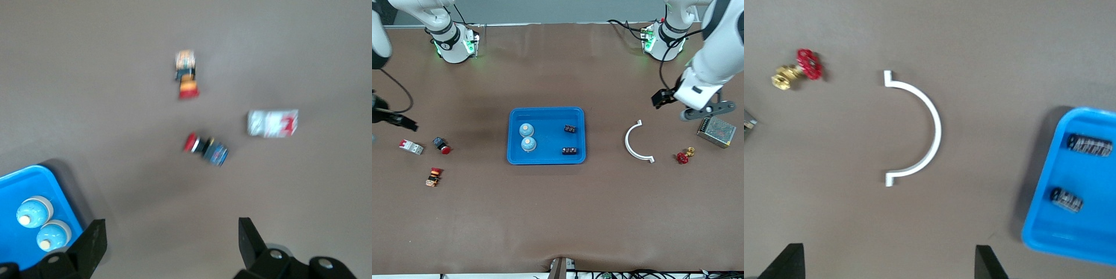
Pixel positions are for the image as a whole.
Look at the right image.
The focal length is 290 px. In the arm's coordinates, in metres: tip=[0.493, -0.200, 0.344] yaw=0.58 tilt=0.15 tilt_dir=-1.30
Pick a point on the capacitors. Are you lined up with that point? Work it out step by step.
Capacitors: at (1090, 146)
Where the gripper would land: (911, 139)
Gap right in the image ≈ 0.295 m
Gap up in the image ≈ -0.010 m
Image right, in the arm's axes = (cos(yaw), sin(yaw)) = (cos(0.58), sin(0.58)) = (0.836, 0.548)
Image up, in the arm's axes = (-sin(yaw), cos(yaw)) = (-0.548, 0.836)
Move = gap right × image right + gap up × image up = 0.295 × (0.836, 0.548) + (-0.010) × (-0.548, 0.836) = (0.252, 0.153) m
Goal = tip + move = (0.493, -0.200) + (0.252, 0.153) = (0.745, -0.047) m
Distance to move = √(0.252² + 0.153²) = 0.295 m
Lined up (within 0.02 m)? 0.295 ≥ 0.02, so no
